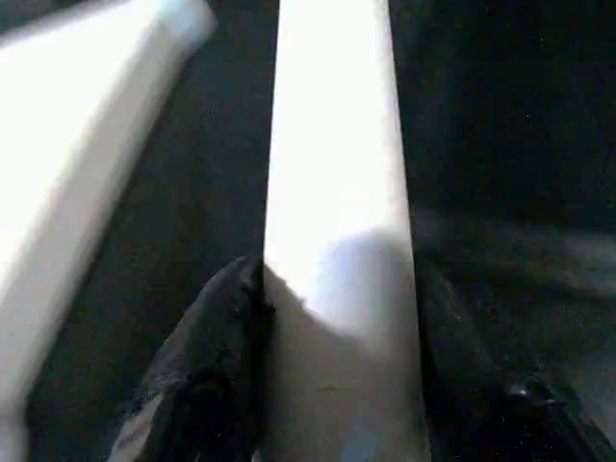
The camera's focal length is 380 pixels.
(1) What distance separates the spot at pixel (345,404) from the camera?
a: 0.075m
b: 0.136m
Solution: a
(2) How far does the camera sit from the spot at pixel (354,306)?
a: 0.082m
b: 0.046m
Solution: a
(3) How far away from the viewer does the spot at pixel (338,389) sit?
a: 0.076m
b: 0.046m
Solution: a
